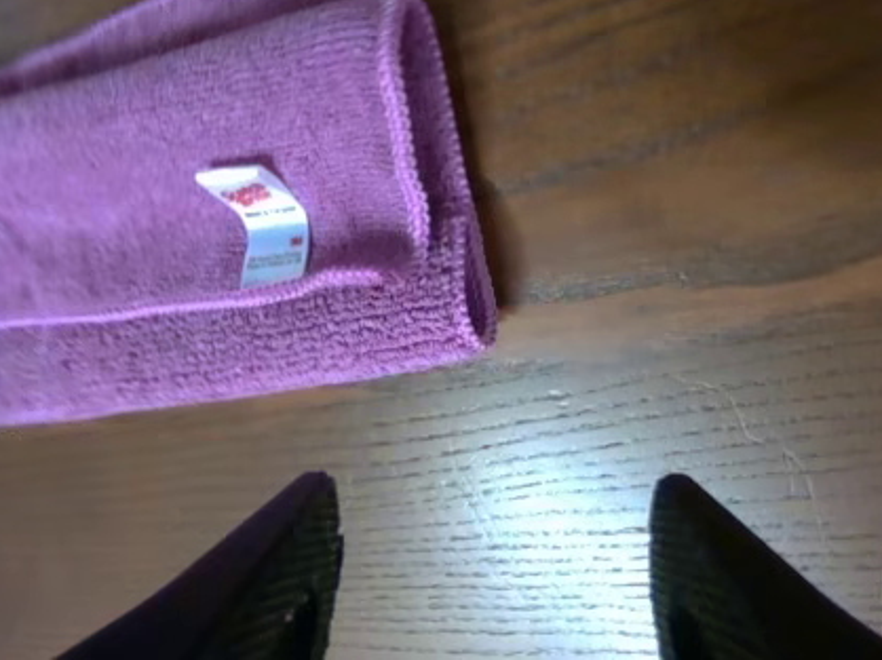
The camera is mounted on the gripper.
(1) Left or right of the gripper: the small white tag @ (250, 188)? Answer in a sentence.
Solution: Compared with the jaws, the small white tag @ (250, 188) is off to the left.
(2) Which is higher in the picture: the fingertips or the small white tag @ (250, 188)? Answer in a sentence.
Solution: In the picture, the small white tag @ (250, 188) appears higher than the fingertips.
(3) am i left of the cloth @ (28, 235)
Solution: No.
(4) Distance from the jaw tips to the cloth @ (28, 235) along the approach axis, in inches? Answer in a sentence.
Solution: For the fingertips to be even with the cloth @ (28, 235), the arm must advance 4.9 in.
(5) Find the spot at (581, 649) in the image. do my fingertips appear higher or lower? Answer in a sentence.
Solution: In the image, the fingertips appear higher than the spot at (581, 649).
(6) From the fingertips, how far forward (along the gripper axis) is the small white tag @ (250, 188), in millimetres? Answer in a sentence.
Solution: In the pointing direction, the distance still to close between the jaws and the small white tag @ (250, 188) is 101 mm.
